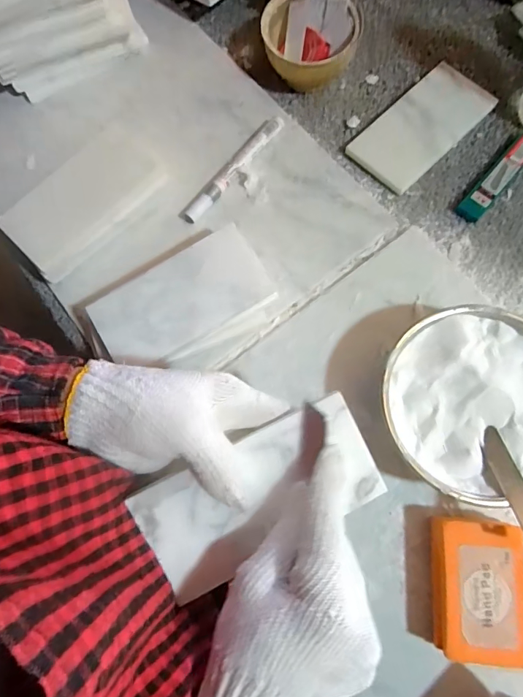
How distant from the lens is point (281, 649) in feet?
0.691

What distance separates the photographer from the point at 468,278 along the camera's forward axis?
419mm

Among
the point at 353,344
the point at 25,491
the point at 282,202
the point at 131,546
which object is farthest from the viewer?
the point at 282,202

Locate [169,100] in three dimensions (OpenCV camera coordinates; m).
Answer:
(-0.099, -0.268, 0.476)

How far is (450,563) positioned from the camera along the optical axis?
32.6 cm

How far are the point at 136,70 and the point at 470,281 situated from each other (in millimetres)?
422

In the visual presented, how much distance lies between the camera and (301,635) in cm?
21.1

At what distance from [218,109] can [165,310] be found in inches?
9.70

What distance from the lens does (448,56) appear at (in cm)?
49.0

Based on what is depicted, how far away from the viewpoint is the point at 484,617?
312 millimetres

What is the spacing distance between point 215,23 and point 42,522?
1.851 feet

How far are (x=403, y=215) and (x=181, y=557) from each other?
14.37 inches

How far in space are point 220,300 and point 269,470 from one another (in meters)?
0.159

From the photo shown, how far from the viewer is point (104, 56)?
0.477m

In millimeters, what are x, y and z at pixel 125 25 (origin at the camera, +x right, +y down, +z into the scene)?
(-141, -335, 456)

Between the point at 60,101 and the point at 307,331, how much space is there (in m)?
0.380

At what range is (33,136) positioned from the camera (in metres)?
0.489

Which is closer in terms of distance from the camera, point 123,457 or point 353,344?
point 123,457

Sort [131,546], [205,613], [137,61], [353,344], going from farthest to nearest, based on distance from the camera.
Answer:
[137,61]
[353,344]
[205,613]
[131,546]

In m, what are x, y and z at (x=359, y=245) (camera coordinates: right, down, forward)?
(0.094, -0.099, 0.425)

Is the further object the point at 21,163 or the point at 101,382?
the point at 21,163

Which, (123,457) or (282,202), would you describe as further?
(282,202)

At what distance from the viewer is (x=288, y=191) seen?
17.44 inches
